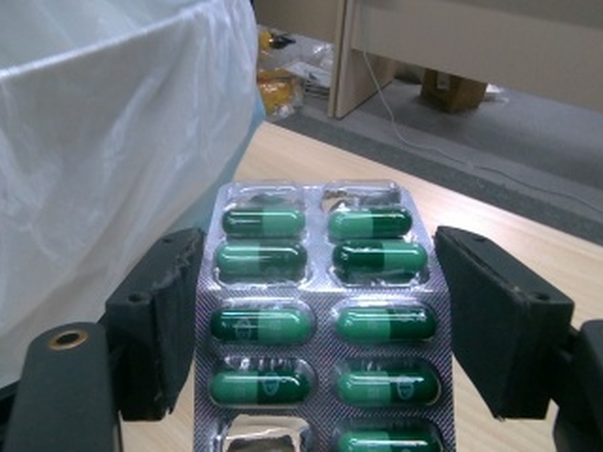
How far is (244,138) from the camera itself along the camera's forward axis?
0.657 ft

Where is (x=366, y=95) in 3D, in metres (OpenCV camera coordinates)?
(0.299, -0.608, 1.915)

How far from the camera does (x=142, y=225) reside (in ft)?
0.589

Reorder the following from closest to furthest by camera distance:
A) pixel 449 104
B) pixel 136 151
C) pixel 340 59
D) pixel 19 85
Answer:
pixel 19 85 < pixel 136 151 < pixel 340 59 < pixel 449 104

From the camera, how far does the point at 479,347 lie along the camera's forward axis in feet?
0.259

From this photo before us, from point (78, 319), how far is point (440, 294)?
0.173m

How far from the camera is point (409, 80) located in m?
2.108

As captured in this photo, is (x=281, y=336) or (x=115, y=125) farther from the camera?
(x=115, y=125)

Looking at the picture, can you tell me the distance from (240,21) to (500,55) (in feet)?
4.686

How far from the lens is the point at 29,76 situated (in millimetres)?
124

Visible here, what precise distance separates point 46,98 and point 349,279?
0.118 metres

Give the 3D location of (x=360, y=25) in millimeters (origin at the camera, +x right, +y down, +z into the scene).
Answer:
(222, -758, 1553)

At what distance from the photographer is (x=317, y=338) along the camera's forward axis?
7.9cm

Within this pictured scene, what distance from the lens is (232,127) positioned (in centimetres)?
18.8

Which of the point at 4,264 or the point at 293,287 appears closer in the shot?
the point at 293,287

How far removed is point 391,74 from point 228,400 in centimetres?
214.6

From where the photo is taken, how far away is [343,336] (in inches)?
3.07

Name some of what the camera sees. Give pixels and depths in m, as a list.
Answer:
- liner bag (53,170): 0.143 m
- blister pack (321,311): 0.080 m
